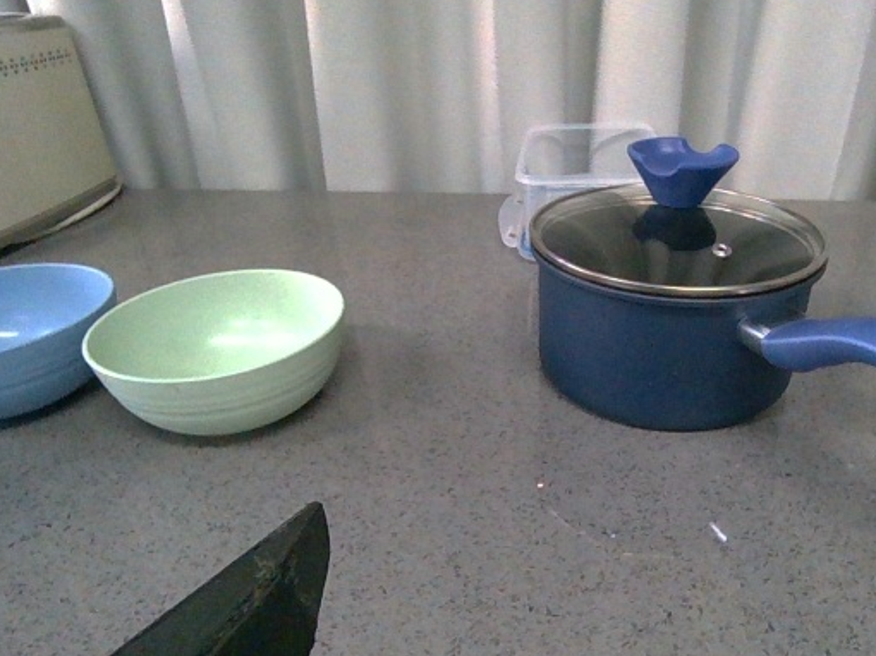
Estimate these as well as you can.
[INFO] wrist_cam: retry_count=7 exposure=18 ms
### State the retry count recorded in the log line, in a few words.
7 retries

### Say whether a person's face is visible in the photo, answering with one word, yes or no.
No

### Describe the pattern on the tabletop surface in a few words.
Grey with small dark speckles

### Distance, please: fingertips to the green bowl at pixel column 213, row 346. Report lengths in cm. Round it. Leave out the unit.
40

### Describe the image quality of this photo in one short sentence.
The photo is somewhat grainy, but the main objects are clear enough to make out.

